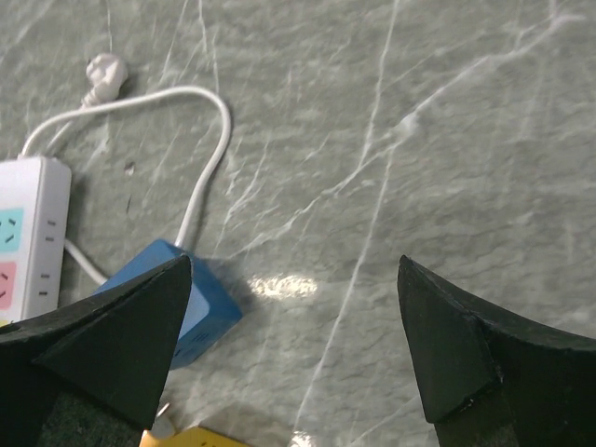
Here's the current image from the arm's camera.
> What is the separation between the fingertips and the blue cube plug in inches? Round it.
roughly 3 in
